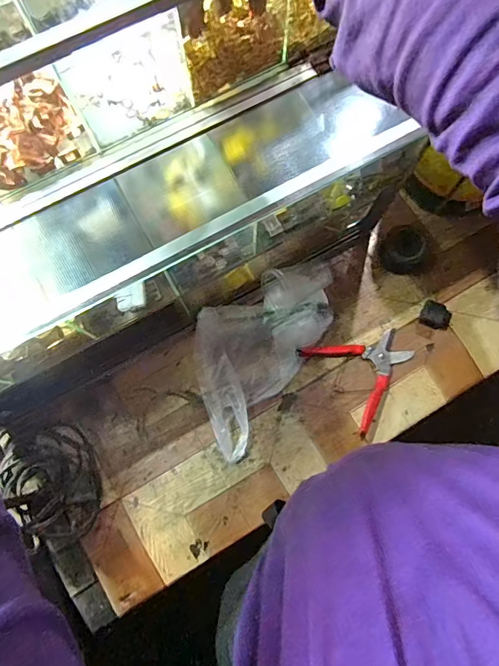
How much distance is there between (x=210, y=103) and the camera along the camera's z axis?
42.6 centimetres

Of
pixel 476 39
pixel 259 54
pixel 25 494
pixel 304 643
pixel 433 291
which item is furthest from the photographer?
pixel 433 291

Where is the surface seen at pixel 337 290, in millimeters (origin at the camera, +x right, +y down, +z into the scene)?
(131, -64, 653)

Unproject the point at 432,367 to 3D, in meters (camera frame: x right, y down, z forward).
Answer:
(0.262, 0.050, 0.627)

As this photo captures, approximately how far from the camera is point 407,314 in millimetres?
642

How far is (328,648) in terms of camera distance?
24.1cm

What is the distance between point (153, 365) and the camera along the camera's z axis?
628 mm

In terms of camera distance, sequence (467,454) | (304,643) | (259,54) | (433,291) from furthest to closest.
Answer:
(433,291) > (259,54) > (467,454) > (304,643)

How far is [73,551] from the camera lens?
56.1cm

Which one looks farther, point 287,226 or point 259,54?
point 287,226

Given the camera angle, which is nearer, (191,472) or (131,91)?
(131,91)

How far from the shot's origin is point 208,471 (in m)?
0.594

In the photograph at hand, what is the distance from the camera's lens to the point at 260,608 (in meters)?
0.320

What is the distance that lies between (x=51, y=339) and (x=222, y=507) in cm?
31.5

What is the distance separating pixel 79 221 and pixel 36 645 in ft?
1.330

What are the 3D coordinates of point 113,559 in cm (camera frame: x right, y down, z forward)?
(-17.5, 29.1, 56.4)

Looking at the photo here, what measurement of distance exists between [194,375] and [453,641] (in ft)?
1.477

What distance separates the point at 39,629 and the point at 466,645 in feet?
0.655

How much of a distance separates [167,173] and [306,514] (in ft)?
1.300

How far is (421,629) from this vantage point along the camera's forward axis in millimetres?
235

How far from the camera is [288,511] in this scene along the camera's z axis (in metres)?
0.429

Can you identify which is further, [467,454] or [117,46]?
[117,46]

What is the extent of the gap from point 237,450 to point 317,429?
0.377 feet
